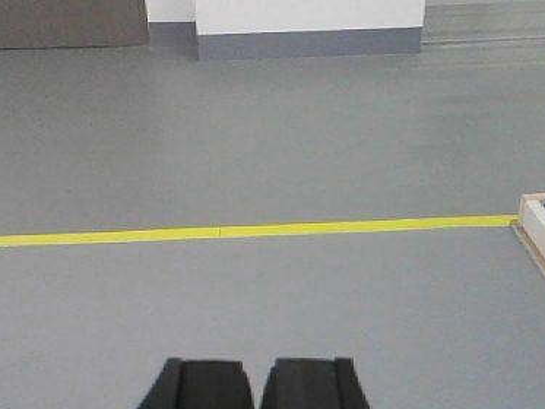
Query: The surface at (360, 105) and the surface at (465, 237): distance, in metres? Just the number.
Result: 0.937
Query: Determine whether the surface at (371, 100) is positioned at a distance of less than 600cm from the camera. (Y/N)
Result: Y
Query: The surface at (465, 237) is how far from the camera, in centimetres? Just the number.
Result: 182.7
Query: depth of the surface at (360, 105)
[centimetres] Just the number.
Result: 263.5
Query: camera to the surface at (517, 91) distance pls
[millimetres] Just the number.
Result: 2724
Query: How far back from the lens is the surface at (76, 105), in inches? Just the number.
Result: 107.1
